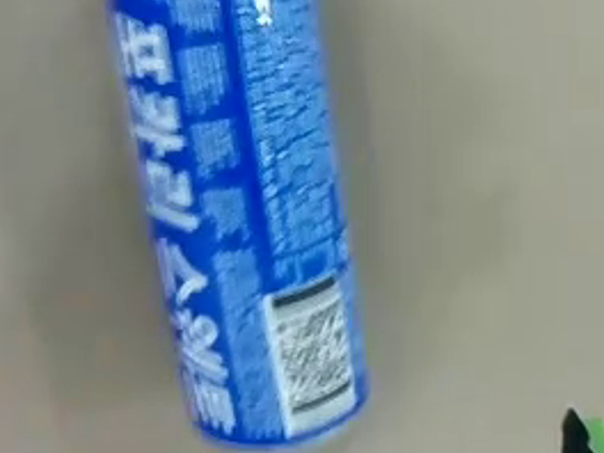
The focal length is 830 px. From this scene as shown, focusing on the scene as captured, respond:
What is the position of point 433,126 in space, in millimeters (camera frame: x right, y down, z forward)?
(41, -31, 257)

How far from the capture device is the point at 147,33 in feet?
0.624

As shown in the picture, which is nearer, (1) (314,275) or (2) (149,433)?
(1) (314,275)

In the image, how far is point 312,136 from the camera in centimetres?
20.5

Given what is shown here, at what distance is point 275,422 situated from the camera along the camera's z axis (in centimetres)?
21.5

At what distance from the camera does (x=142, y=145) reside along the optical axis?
0.206 meters

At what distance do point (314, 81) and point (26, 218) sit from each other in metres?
0.099

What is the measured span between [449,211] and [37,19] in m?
0.141

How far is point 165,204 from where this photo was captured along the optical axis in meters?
0.206

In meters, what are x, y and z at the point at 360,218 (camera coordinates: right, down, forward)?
(0.018, -0.003, 0.260)

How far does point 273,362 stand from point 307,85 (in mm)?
71

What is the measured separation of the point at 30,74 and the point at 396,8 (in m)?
0.111

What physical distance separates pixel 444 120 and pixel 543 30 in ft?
0.146

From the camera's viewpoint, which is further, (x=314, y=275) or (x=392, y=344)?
(x=392, y=344)

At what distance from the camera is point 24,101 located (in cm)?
23.1

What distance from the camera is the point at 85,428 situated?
26.2cm

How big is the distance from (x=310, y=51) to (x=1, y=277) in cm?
11.9

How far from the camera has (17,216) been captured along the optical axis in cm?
24.0

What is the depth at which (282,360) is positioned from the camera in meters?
0.211

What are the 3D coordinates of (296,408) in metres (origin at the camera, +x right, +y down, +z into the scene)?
(-0.001, 0.048, 0.214)
